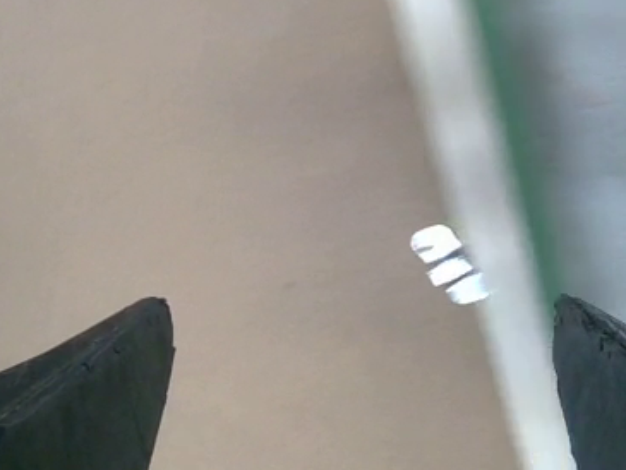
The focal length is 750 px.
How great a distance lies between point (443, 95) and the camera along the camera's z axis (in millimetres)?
190

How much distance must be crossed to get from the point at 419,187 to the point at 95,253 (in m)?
0.137

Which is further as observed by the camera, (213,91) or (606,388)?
(213,91)

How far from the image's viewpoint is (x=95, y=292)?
0.294m

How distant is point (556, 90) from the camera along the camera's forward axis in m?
0.176

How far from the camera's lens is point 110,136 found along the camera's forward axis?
255mm

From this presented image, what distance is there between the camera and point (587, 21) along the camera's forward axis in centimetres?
16.5

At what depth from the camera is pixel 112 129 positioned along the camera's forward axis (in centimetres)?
25.2

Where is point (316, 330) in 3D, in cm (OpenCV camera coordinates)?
(0.1, 3.1, 24.8)

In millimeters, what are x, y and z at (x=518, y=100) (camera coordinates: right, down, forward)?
(51, -34, 181)

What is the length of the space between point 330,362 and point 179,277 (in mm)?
62

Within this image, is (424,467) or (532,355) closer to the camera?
(532,355)

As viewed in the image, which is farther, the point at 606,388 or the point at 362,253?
the point at 362,253

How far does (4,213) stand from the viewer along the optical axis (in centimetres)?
30.0

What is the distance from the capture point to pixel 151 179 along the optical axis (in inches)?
10.01

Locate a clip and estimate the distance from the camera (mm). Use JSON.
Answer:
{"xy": [448, 265], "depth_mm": 213}

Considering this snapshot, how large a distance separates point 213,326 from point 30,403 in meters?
0.180

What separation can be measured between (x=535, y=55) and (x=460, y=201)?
0.046 m
